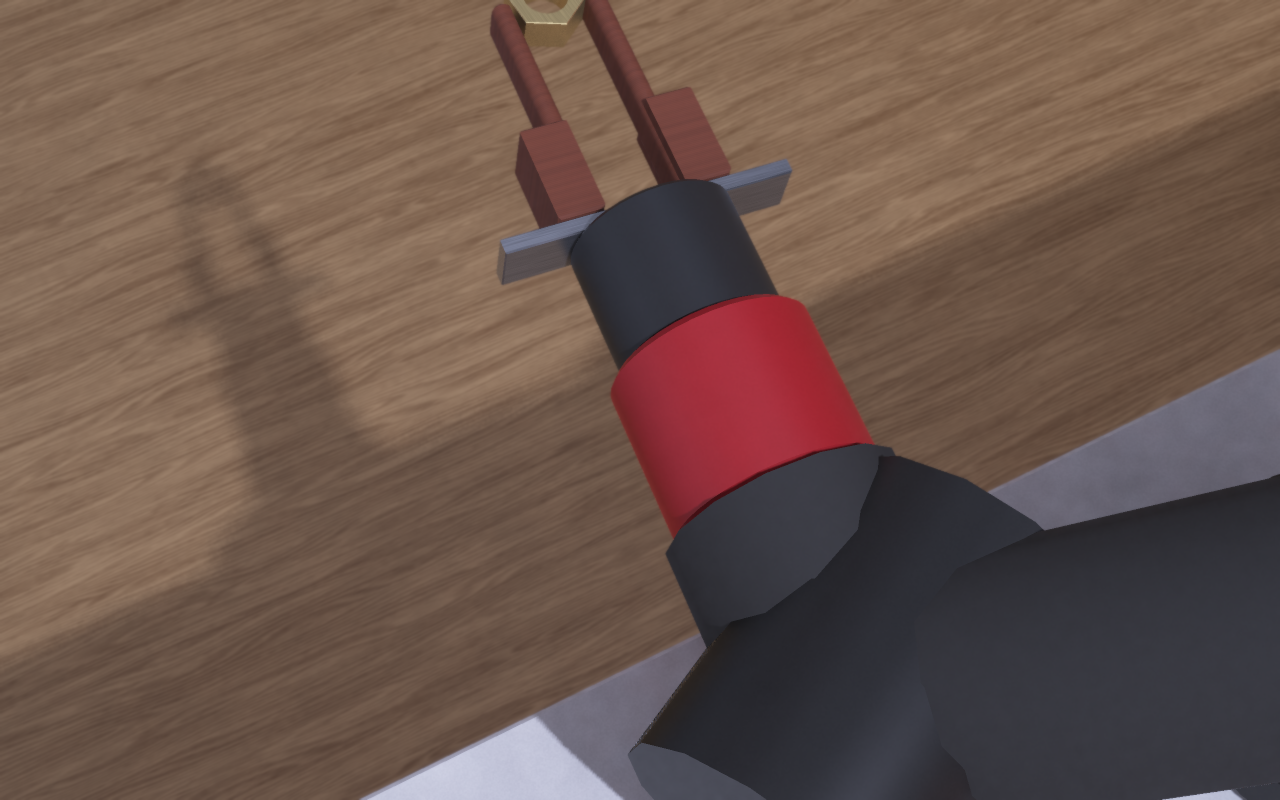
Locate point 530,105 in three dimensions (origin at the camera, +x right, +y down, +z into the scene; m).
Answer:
(-0.039, -0.104, 0.620)

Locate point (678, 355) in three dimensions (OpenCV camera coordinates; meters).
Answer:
(0.012, -0.014, 0.552)

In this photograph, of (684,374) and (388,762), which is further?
(388,762)

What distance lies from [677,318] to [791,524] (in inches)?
3.21

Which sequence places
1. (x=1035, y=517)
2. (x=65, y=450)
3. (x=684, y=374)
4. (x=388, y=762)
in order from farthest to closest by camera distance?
(x=65, y=450) → (x=388, y=762) → (x=1035, y=517) → (x=684, y=374)

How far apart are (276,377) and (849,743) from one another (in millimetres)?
1310

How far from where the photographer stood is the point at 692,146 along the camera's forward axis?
0.609 meters

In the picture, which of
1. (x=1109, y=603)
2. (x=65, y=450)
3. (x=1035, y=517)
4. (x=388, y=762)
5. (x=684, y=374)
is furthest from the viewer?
(x=65, y=450)

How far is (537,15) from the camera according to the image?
63.2 cm

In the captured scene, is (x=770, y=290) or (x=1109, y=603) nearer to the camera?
(x=1109, y=603)

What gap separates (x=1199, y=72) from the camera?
1.888 meters

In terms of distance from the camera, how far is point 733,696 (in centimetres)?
49.8

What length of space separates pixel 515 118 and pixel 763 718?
143.9cm

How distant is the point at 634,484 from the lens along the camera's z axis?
166.3cm

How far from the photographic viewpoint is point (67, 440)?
1.689 metres

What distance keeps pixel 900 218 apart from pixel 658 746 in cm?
135.6

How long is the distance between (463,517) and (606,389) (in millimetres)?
190

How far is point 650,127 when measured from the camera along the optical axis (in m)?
0.617

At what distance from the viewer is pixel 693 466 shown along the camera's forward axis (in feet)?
1.786

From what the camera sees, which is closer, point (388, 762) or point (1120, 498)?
point (1120, 498)

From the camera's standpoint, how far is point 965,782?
49.0cm

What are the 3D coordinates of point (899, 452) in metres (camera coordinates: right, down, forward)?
(0.248, 0.050, 1.677)

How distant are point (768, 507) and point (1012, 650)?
3.41 inches
